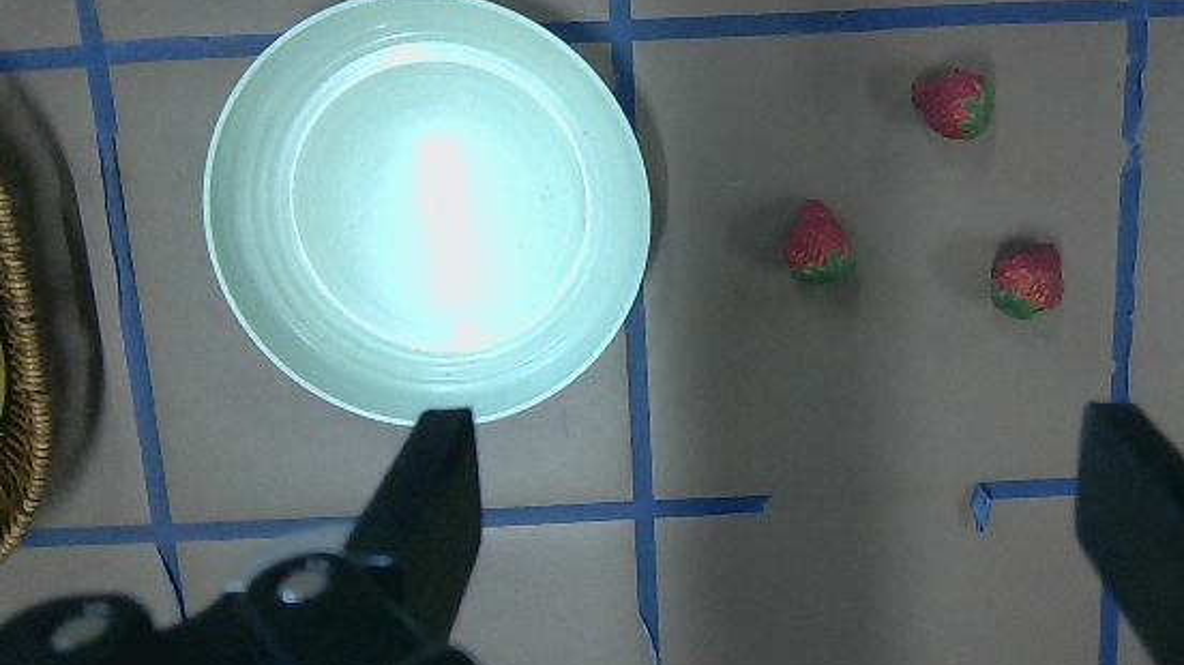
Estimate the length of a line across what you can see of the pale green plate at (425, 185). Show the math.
True span: about 19.4 cm
Opposite edges: (204, 207), (648, 207)
Span in pixels = 648 - 204 = 444 px
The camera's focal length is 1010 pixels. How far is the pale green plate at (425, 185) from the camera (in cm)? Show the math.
Depth = focal length * true span / span in pixels = 1010 * 19.4 / 444 = 44.1 cm
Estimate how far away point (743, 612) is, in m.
0.51
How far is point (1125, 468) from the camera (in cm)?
13.0
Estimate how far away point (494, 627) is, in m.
0.51
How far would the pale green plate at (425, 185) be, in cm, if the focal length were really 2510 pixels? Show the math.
Depth = focal length * true span / span in pixels = 2510 * 19.4 / 444 = 109.7 cm
